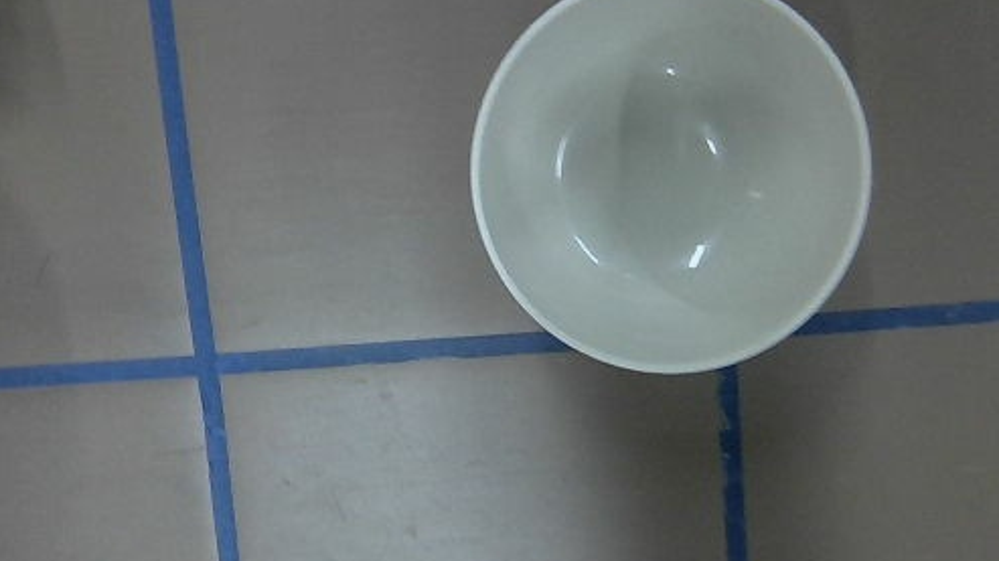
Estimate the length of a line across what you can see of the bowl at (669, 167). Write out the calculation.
Real span ~ 15.1 cm
Edge pixels: (471, 170), (870, 170)
Apparent span = 870 - 471 = 399 px
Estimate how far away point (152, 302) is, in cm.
43.6
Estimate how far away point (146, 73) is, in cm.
42.3
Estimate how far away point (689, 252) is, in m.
0.425
